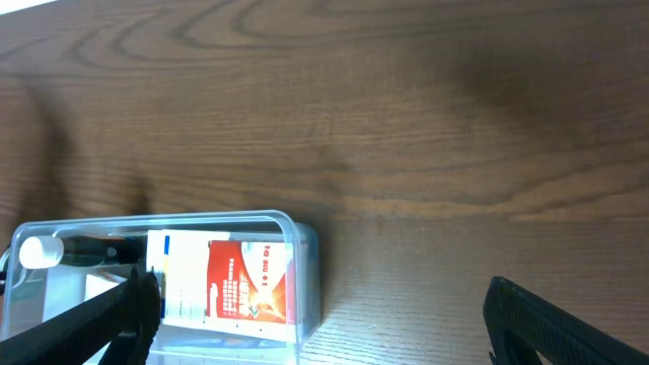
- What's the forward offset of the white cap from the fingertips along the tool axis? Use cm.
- Approximately 17.5 cm
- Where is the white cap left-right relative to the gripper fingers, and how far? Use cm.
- Left: 26.0 cm
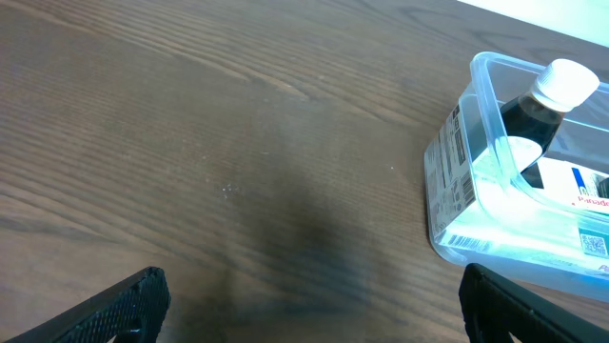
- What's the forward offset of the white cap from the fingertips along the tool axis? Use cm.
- Approximately 12.5 cm
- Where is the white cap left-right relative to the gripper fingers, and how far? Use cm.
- Right: 16.2 cm
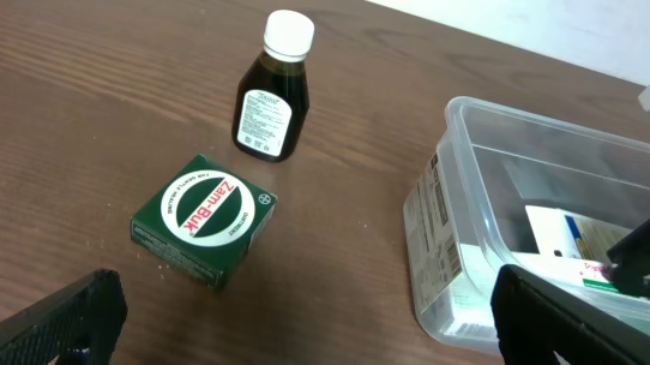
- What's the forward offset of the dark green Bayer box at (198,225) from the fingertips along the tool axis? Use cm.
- Approximately 11.5 cm
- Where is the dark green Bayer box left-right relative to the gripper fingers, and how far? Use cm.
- Left: 5.9 cm
